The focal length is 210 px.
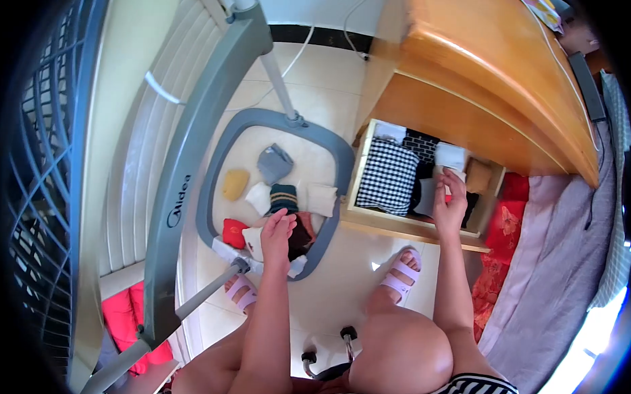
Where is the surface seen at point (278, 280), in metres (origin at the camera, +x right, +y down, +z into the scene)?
(-0.068, 0.151, 0.352)

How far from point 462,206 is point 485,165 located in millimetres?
255

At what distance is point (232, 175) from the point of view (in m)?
0.556

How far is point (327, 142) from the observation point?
55.4cm

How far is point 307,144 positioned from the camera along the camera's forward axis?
0.585 m

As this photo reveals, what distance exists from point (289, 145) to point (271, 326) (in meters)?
0.478

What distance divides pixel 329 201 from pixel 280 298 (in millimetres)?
285

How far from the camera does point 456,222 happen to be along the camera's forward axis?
32.4 centimetres

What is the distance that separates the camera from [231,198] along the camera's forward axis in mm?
559

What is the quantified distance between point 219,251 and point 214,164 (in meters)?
0.260

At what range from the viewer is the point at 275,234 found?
392 millimetres

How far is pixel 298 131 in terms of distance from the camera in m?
0.557

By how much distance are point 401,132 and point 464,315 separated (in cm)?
40.9

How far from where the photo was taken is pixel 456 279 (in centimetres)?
30.0

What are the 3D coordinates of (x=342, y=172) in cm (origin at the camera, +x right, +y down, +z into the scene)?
(7.4, -6.7, 55.8)

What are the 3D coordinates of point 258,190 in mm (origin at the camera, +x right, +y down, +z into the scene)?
(-158, -18, 563)

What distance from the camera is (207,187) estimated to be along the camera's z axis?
569 millimetres
